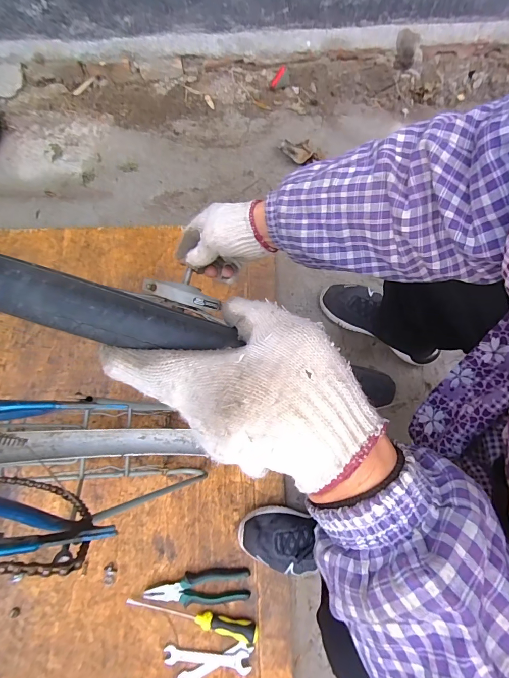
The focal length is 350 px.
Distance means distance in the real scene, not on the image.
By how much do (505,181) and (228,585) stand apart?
0.750m

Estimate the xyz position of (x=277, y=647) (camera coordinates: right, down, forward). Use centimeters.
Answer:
(4.4, 58.3, 65.2)

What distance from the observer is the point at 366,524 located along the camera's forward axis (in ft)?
0.592

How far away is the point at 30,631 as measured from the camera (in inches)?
25.71

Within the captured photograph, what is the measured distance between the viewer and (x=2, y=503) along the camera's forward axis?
1.347ft

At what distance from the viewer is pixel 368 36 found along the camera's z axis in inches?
36.10

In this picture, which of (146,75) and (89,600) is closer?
(89,600)

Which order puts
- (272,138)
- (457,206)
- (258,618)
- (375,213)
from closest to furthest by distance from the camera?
(457,206) → (375,213) → (258,618) → (272,138)

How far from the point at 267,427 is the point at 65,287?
0.444ft

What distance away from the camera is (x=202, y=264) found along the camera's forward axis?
18.46 inches

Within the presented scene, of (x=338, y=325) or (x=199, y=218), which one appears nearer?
(x=199, y=218)

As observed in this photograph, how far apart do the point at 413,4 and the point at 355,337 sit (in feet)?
2.824

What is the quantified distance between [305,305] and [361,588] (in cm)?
69.1

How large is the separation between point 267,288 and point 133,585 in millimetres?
672

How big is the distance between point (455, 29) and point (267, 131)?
1.868 feet

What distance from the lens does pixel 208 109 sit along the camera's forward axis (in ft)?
3.014

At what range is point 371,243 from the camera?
32.7cm

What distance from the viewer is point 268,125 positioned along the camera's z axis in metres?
0.926

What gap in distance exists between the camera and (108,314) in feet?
0.630

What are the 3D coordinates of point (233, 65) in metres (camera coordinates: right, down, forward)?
(-0.056, -0.729, 0.919)

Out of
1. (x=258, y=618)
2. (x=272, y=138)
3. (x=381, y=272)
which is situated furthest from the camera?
(x=272, y=138)

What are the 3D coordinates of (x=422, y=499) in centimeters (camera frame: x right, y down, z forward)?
(8.8, 8.4, 18.1)
